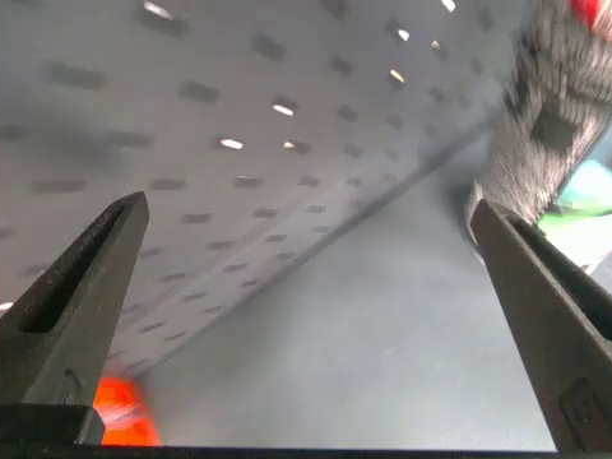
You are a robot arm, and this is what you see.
range the surface at 166,263 to the can located at 596,139: 6 in
range the surface at 355,298 to the surface at 198,279: 3 in
range the surface at 273,422 to the surface at 225,409: 1 in
range the surface at 306,242 to the surface at 31,385: 7 in
the surface at 198,279 depth: 8 in
distance camera to the can located at 596,139: 5 in
camera depth of the surface at 225,409: 8 in
camera range to the surface at 273,422: 8 in
